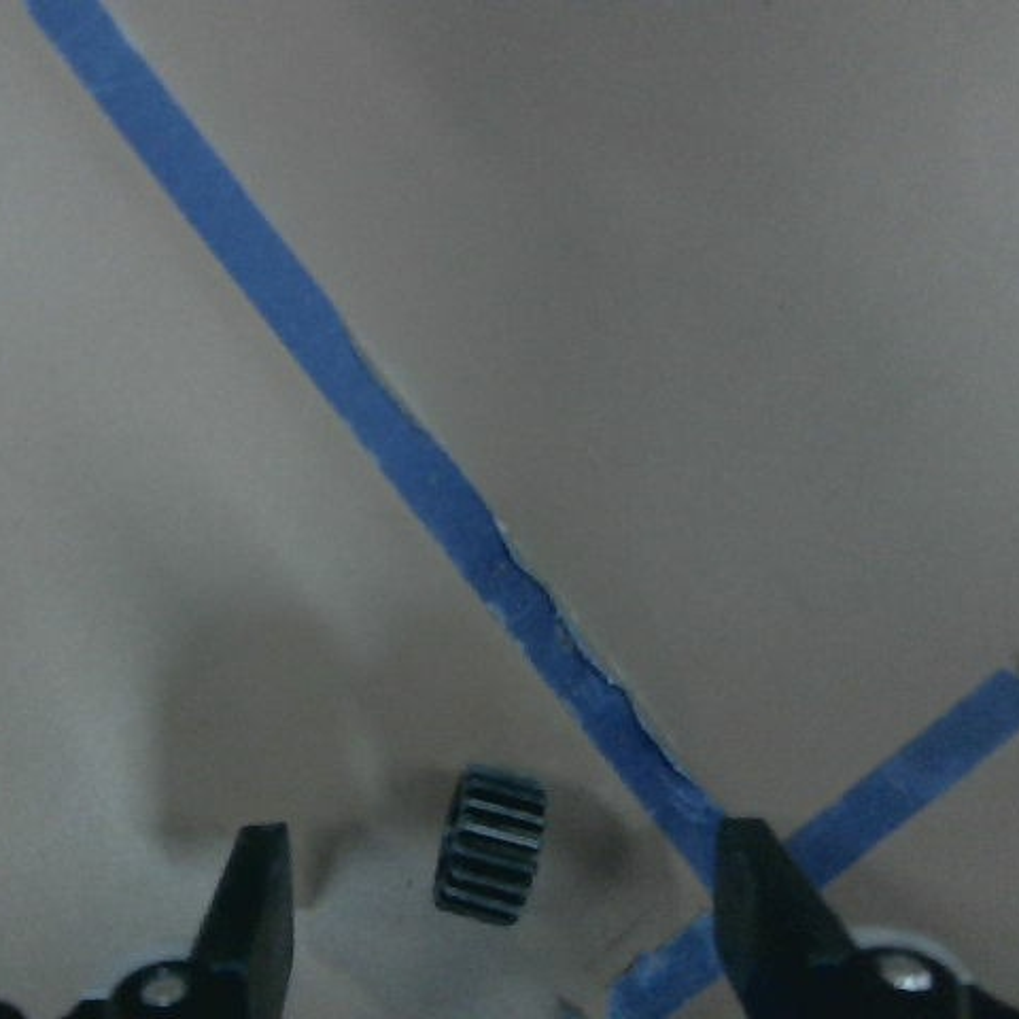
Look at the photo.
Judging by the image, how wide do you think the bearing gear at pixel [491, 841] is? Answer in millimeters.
Around 15 millimeters, I'd say.

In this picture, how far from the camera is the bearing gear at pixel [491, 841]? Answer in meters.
It's roughly 0.148 meters from the lens.

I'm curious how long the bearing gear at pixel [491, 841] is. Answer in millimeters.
About 22 millimeters, I think.

